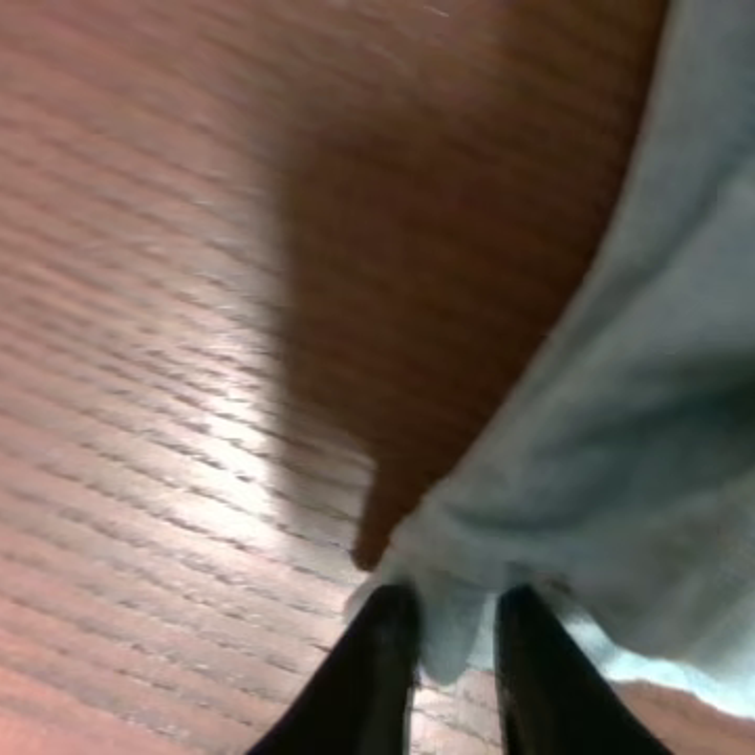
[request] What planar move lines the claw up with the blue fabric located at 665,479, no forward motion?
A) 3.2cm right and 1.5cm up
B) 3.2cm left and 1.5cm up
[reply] A
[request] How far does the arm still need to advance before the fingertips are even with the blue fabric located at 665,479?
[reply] 1.3cm.
